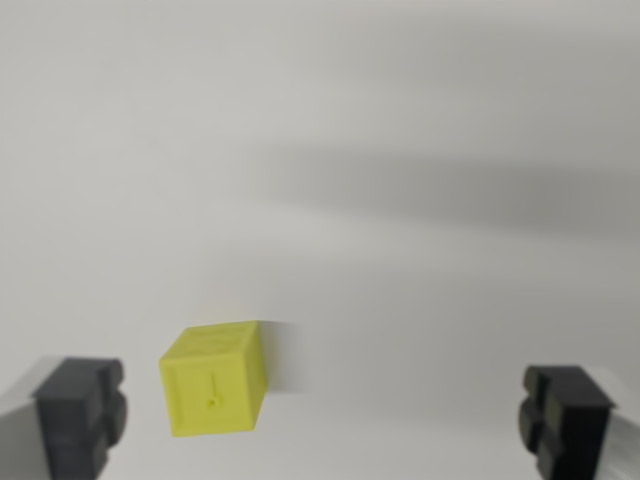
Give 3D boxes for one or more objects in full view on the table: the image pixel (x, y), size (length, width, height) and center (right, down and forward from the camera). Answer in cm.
1. yellow cube: [214, 380], [5.8, 5.8, 5.1], [-6.9, 9.1, 34.7] cm

